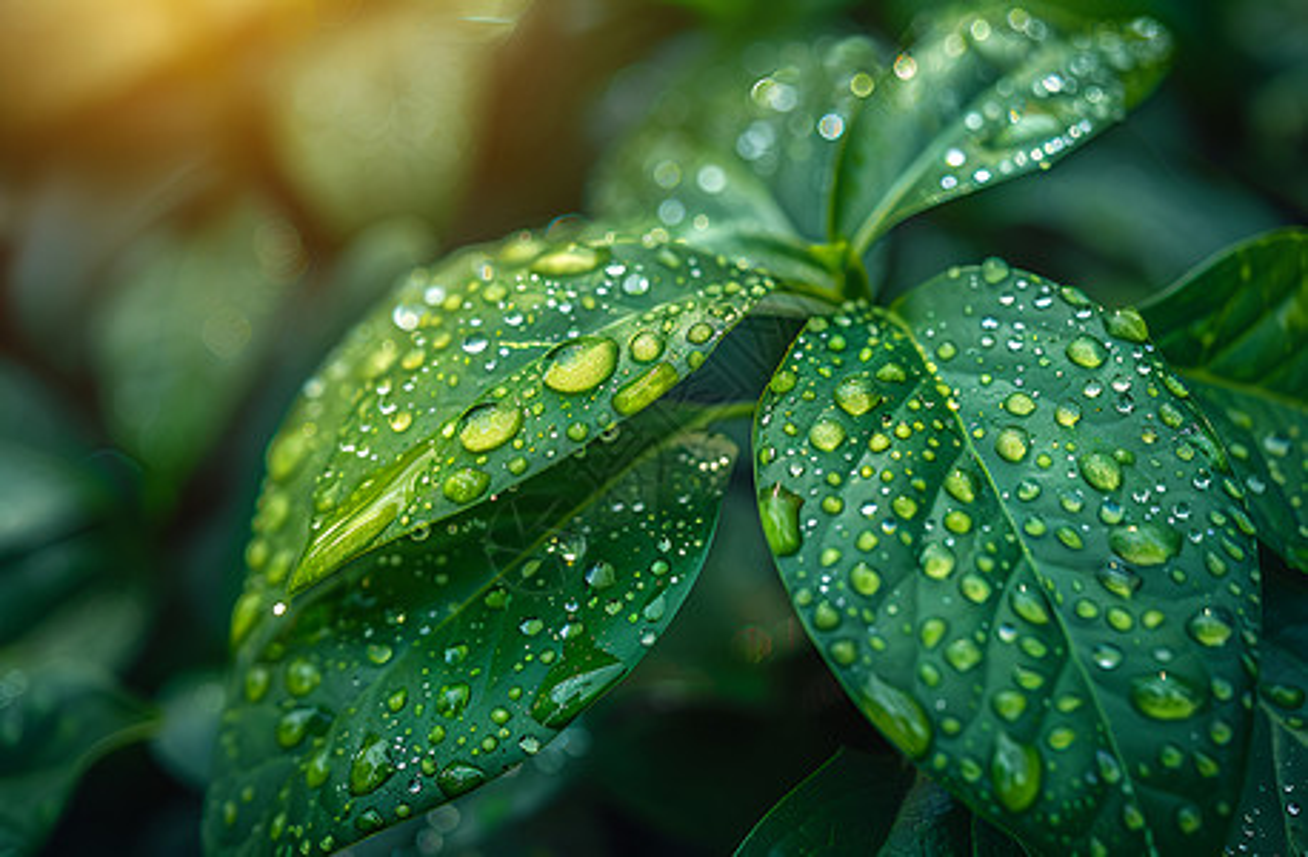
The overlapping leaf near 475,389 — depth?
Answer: 10.9 cm
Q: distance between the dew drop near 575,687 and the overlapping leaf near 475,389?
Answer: 2.7 cm
